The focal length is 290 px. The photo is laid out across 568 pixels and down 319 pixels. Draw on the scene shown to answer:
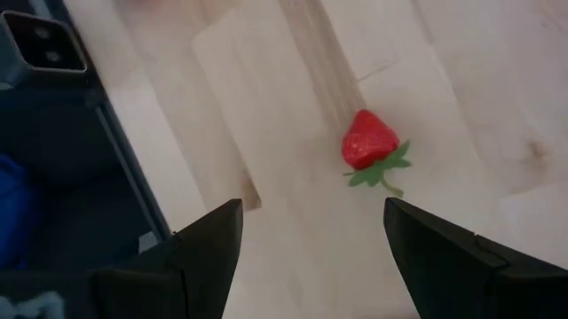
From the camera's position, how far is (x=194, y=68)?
20.8 cm

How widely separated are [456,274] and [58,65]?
0.266 m

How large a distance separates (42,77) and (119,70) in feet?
0.163

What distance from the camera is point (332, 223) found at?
0.648 feet

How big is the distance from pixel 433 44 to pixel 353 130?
66 millimetres

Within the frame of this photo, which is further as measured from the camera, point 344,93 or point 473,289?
point 344,93

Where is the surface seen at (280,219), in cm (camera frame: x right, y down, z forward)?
(-0.3, 4.2, 20.9)

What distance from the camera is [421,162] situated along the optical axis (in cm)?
17.3

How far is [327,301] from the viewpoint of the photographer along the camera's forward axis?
0.689 feet

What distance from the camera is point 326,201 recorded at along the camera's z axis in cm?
19.6

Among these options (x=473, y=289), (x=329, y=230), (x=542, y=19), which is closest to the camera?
(x=473, y=289)

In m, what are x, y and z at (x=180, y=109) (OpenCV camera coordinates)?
(-0.080, -0.039, 0.218)

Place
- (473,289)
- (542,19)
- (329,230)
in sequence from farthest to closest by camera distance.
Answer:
1. (329,230)
2. (542,19)
3. (473,289)

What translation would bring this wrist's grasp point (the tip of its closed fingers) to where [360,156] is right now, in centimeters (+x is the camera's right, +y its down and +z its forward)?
(3.1, -2.1, 4.8)

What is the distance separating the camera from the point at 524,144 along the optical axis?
15.5 centimetres

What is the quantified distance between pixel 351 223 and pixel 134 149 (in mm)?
184

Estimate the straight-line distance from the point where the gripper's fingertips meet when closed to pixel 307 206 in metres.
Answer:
0.093

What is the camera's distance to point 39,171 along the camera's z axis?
61.8 centimetres

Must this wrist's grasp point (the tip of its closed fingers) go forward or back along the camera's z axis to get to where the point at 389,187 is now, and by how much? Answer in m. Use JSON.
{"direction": "forward", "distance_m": 0.071}

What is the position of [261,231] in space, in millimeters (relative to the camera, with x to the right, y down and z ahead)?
(-18, 53, 216)

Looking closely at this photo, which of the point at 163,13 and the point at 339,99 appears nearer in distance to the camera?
the point at 339,99

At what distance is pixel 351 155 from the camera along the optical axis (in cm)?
16.0

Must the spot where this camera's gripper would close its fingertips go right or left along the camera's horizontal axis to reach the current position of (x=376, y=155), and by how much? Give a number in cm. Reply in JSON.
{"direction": "right", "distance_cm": 3.9}

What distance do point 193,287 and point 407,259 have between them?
6.3 centimetres

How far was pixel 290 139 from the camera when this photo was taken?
7.69 inches

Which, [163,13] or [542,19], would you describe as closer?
[542,19]

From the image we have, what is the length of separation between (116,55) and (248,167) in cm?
14.1
